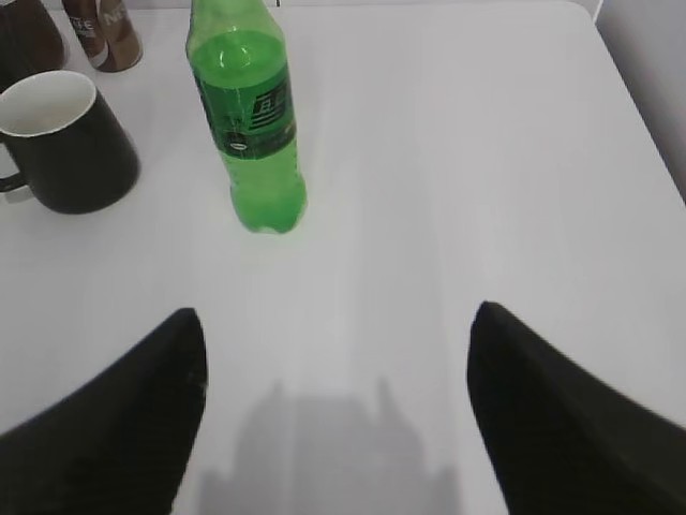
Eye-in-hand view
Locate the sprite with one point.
(248, 119)

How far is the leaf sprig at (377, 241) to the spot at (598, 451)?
not in this picture

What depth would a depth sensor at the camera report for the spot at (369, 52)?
21.9 in

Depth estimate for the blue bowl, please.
not found

